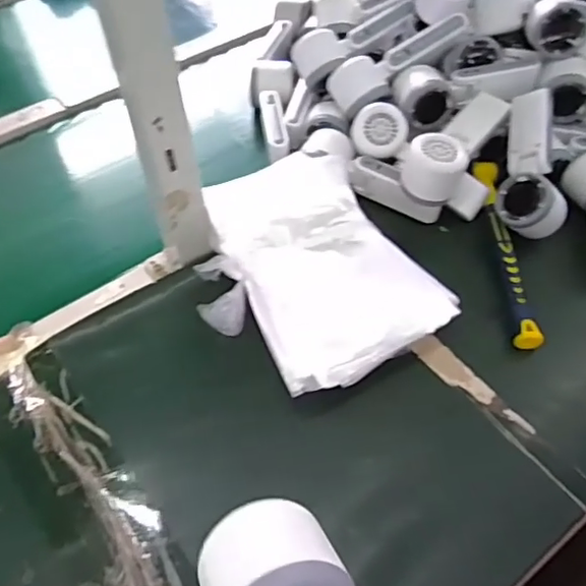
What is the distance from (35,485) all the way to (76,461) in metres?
0.039

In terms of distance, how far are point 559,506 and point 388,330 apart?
0.637ft

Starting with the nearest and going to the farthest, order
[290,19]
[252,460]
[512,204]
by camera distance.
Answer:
1. [252,460]
2. [512,204]
3. [290,19]

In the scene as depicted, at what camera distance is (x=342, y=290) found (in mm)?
540

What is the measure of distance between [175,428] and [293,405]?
109 millimetres

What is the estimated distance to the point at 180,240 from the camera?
607 millimetres

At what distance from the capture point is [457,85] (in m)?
0.686

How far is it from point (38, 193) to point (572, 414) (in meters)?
0.625

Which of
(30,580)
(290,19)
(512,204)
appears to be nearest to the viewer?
(30,580)

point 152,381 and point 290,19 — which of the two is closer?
point 152,381

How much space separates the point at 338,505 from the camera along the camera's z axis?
0.513 metres

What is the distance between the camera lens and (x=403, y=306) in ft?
1.763

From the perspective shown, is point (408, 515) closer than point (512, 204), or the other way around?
point (408, 515)

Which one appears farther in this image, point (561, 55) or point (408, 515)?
point (561, 55)

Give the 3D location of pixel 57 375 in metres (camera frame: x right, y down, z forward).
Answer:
(-0.211, 0.074, 0.539)

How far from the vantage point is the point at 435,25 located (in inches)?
26.49

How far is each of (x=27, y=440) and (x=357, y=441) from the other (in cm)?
28.5

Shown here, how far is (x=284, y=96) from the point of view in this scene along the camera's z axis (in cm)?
75.7

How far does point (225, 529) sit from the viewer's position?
25.8 cm

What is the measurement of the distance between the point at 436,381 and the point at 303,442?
133 millimetres

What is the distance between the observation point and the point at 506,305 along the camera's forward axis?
582mm

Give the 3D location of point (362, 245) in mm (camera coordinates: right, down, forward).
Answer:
(67, -45, 574)

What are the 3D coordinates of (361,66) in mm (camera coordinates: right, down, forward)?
(77, -254, 675)
